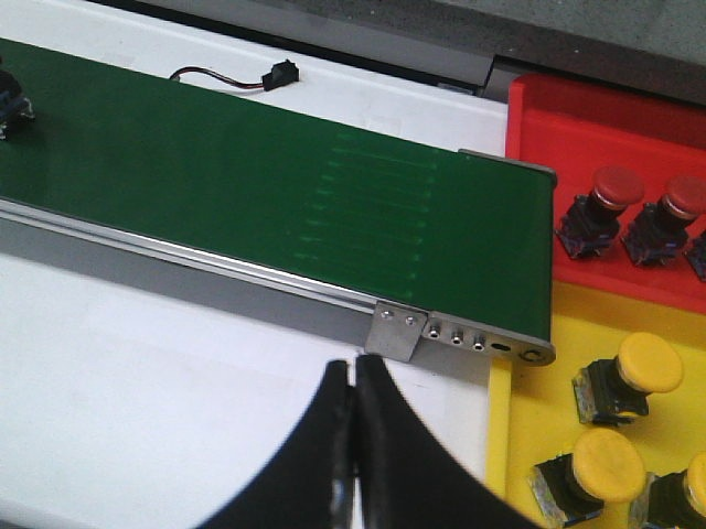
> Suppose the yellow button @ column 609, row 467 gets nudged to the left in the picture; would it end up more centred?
yes
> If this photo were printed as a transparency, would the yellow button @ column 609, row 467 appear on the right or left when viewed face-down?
left
